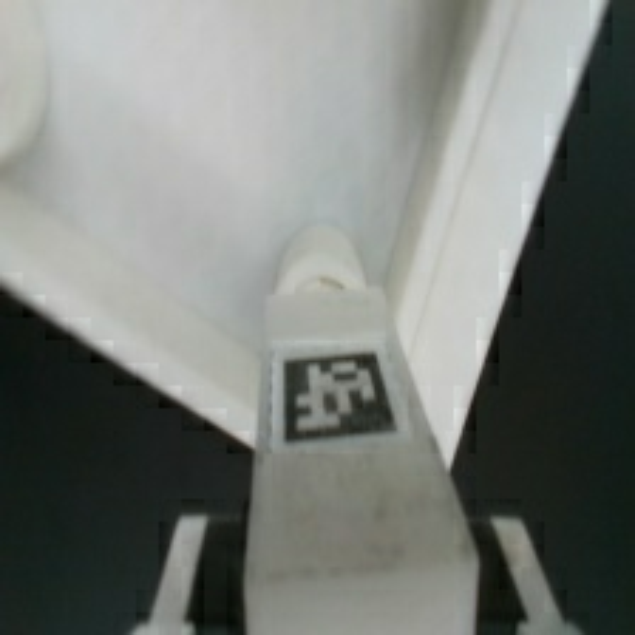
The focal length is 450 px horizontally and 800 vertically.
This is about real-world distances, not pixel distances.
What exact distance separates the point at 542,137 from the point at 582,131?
40mm

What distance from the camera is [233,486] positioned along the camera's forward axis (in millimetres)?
178

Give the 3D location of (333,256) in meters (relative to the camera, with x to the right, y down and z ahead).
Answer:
(0.003, -0.009, 0.134)

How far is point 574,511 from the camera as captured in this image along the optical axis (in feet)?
0.58

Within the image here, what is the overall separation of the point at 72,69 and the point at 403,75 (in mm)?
109

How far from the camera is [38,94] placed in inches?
5.78

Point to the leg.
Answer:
(335, 483)

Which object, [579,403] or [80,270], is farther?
[579,403]

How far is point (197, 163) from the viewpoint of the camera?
153 mm

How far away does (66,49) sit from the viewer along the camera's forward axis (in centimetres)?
14.7

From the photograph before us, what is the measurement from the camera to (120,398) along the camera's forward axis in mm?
171

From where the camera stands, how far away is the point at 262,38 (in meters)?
0.15

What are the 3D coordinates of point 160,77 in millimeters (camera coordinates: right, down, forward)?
(-53, -44, 148)

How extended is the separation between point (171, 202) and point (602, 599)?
19.2cm

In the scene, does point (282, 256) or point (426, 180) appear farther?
point (282, 256)

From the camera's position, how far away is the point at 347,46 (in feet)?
0.48

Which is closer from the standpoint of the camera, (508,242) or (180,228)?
(508,242)

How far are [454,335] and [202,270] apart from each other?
8.7 centimetres
